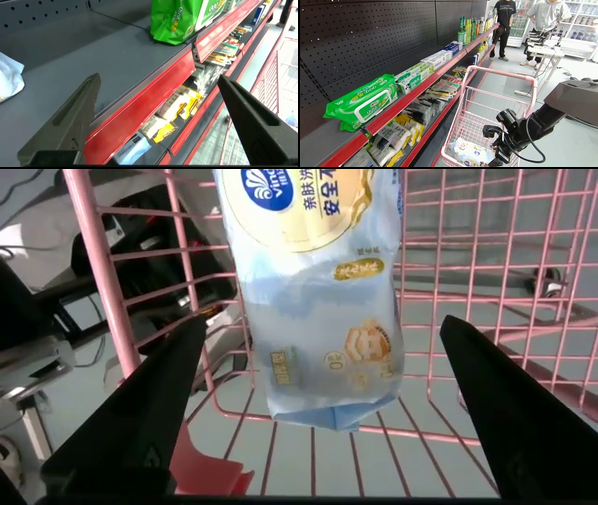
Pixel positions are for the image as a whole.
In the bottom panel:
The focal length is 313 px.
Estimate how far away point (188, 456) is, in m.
0.19
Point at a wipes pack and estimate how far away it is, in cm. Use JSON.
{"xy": [317, 309], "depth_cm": 14.0}
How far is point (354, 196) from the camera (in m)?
0.13
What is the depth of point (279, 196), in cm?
13.0
